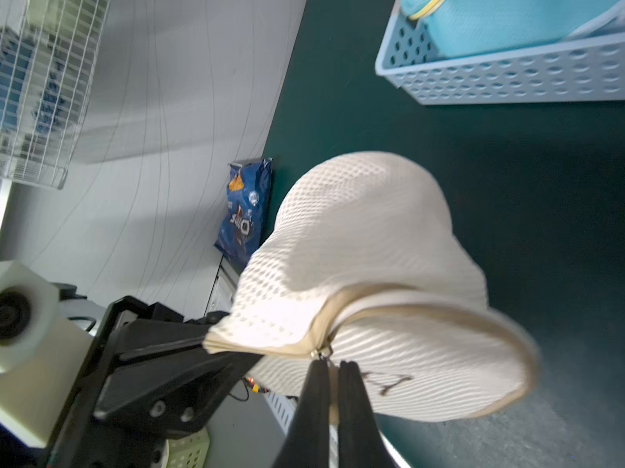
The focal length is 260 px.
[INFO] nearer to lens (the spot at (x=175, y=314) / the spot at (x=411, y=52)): spot at (x=175, y=314)
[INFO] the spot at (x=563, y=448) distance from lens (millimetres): 186
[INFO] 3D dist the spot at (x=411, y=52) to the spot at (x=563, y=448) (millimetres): 368
